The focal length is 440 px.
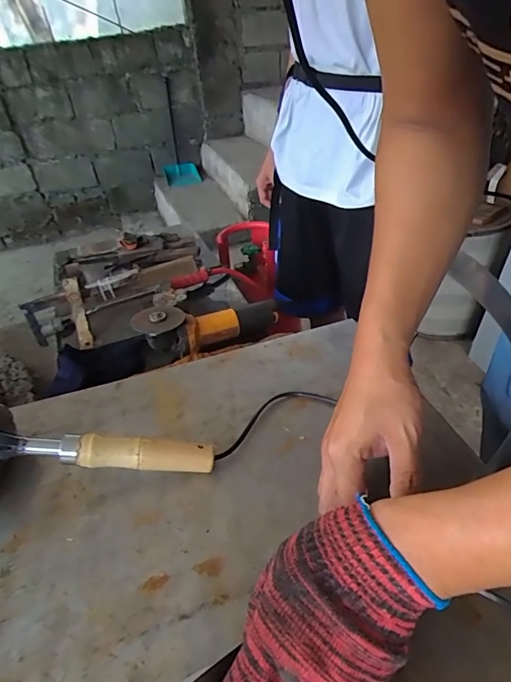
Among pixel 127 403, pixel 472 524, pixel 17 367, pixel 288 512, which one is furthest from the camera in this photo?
pixel 17 367

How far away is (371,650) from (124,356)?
2.304ft

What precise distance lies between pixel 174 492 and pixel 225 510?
0.179 feet

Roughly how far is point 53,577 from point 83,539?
3.5cm

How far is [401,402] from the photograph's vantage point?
1.101 feet

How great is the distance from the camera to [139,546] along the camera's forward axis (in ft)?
1.25

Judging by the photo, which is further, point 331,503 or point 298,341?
point 298,341

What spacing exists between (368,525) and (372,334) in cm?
15.7

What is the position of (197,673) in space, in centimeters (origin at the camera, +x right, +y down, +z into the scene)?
(-4.0, 22.9, 30.5)

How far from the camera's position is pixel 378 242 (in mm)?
405

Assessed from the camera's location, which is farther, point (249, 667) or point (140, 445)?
point (140, 445)

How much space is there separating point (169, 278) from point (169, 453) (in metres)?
0.62

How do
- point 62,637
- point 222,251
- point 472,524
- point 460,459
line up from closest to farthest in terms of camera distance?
point 472,524 → point 62,637 → point 460,459 → point 222,251

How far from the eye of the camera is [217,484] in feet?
1.40

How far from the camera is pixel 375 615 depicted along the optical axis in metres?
0.25

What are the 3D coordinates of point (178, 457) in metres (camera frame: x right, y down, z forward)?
(-0.072, 0.108, 0.410)

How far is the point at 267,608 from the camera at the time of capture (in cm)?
26.4

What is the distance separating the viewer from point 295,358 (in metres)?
0.56

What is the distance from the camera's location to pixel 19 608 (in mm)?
344

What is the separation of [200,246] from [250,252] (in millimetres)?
186

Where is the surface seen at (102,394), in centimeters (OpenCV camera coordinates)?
(-18.7, 6.6, 53.9)

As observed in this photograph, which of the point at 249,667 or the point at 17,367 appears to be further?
the point at 17,367

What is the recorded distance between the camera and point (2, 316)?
7.848 feet
